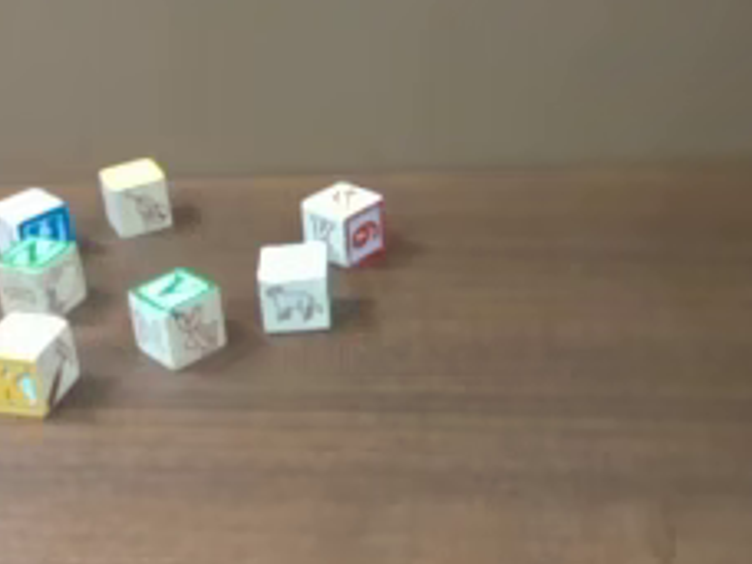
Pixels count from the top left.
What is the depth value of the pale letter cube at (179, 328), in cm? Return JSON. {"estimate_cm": 46.5}
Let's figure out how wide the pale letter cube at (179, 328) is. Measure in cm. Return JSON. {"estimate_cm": 3.6}
